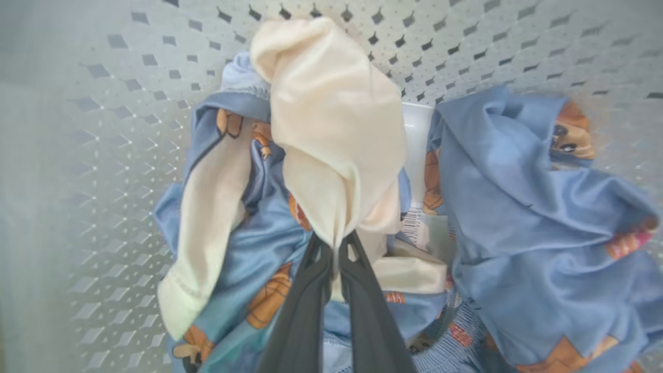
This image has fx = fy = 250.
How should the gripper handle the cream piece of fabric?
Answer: Keep a firm pinch on the cloth and lift it slowly so it doesn't snag on the other pieces.
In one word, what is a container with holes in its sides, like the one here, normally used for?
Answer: Storage
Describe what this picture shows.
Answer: A gripper is pinching a piece of smooth cream fabric above blue printed cloth inside a pale container with diamond-shaped holes.
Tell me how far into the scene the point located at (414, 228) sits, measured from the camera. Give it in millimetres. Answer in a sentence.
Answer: By my estimate, the point located at (414, 228) is 192 millimeters from the camera.
